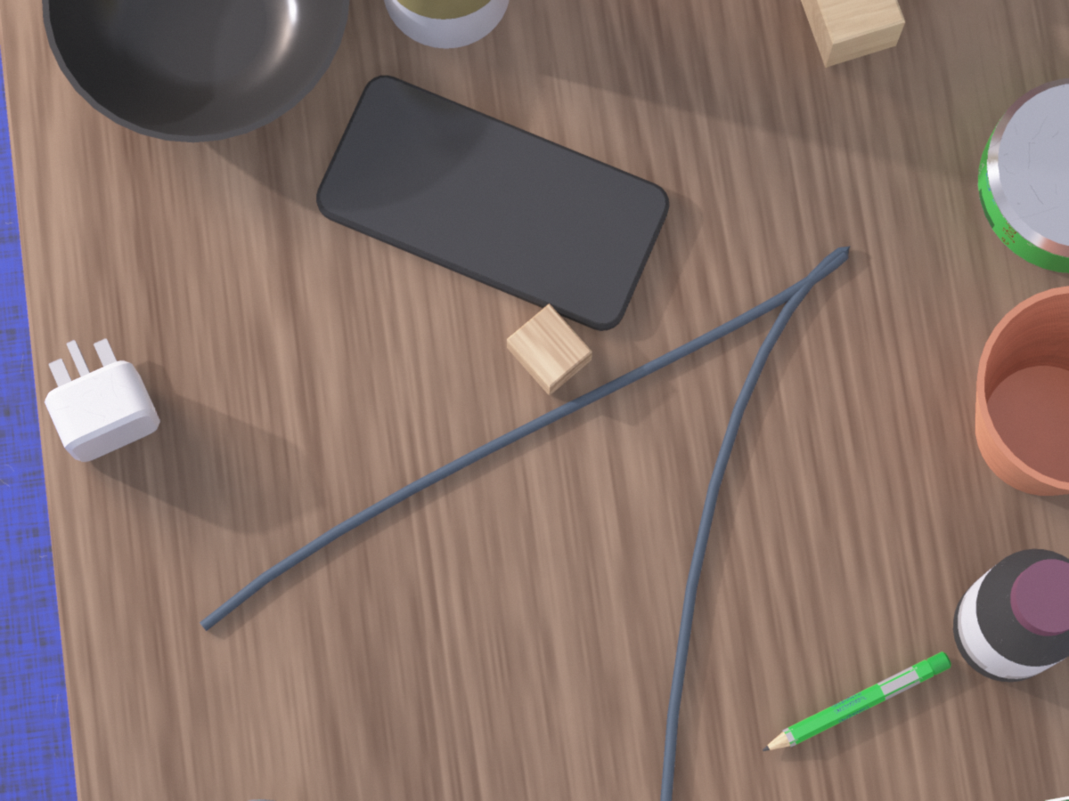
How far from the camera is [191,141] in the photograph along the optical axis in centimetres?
121.7

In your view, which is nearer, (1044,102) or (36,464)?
(1044,102)

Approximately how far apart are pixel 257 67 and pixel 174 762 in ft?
1.055

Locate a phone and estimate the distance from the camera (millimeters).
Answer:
[493,202], 1246 millimeters

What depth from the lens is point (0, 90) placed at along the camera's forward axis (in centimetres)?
211.5

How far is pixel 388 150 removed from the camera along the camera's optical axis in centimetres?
125.1

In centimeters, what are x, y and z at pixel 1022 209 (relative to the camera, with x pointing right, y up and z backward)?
(21.8, 8.5, -121.8)

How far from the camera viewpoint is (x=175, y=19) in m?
1.268

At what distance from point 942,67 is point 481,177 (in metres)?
0.222

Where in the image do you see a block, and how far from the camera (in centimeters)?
[549,349], 122.2 centimeters

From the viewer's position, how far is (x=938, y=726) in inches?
47.49

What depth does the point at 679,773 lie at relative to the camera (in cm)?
120.2

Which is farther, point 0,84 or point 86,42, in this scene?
point 0,84

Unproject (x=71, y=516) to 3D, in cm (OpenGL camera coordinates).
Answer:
(-20.8, -5.2, -122.5)

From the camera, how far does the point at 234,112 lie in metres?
1.249

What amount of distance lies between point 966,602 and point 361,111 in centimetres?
35.5

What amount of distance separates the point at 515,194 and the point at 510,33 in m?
0.081

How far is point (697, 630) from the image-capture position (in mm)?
1215

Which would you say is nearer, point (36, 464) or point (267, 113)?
point (267, 113)
